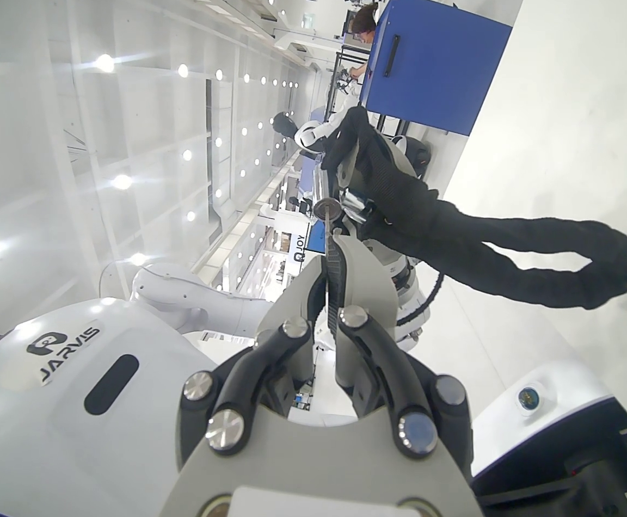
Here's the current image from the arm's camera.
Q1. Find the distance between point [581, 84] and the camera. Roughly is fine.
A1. Roughly 0.32 metres.

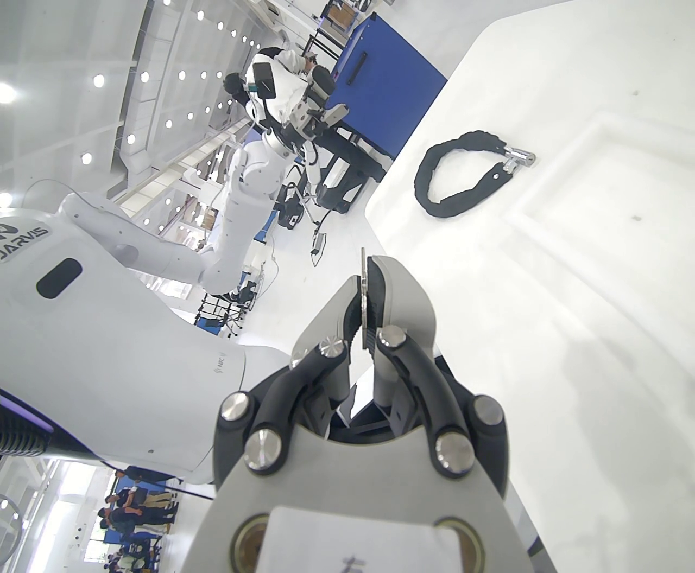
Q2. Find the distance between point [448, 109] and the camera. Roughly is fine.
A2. Roughly 0.63 metres.

